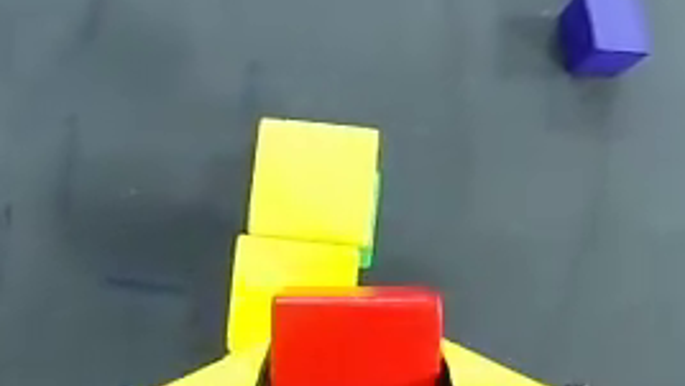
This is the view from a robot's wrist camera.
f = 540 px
(1) Depth to the purple cube seen at <601, 19>, please. I need it in centimeters.
Solution: About 21.1 centimetres
(2) What's the grasp width for the yellow cube seen at <313, 195>? I need it in centimeters.
Solution: About 3.2 centimetres
